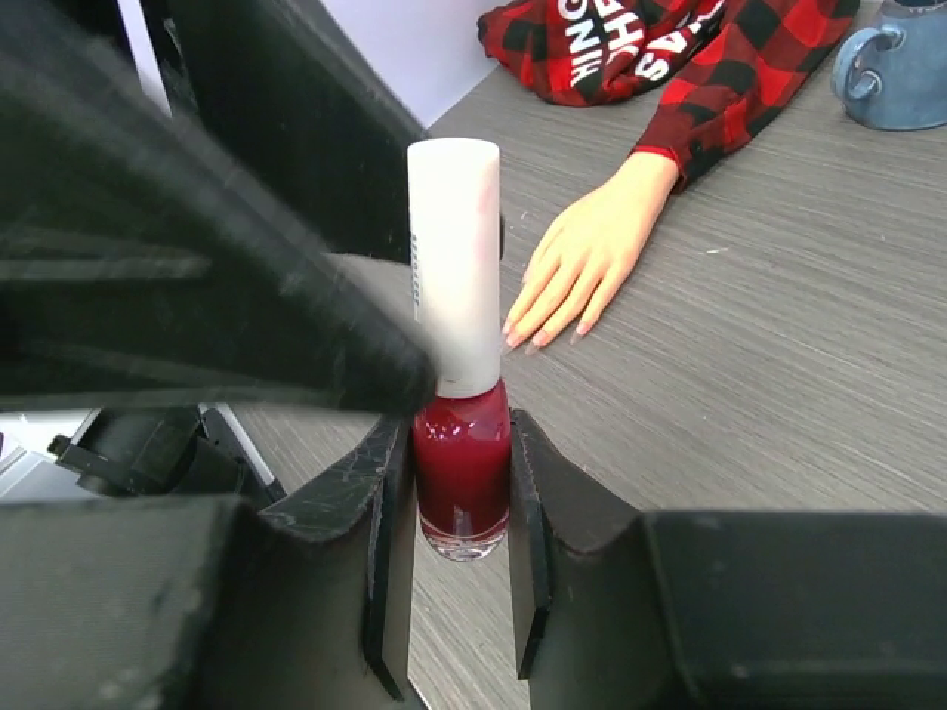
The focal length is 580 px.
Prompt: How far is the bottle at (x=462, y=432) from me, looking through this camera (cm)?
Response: 10.7 centimetres

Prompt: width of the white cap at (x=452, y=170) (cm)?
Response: 1.4 centimetres

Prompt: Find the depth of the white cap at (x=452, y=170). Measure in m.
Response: 0.087 metres

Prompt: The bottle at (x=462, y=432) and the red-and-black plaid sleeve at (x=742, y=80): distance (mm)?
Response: 515 millimetres

